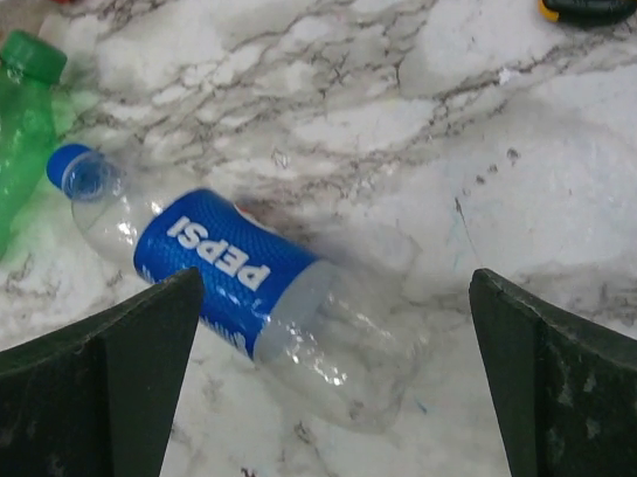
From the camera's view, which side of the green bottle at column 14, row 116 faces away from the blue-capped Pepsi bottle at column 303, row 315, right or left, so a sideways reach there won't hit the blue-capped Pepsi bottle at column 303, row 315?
left
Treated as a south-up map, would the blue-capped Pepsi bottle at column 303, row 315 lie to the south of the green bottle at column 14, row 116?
no
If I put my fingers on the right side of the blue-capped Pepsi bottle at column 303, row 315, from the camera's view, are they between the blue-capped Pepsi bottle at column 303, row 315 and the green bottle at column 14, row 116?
no
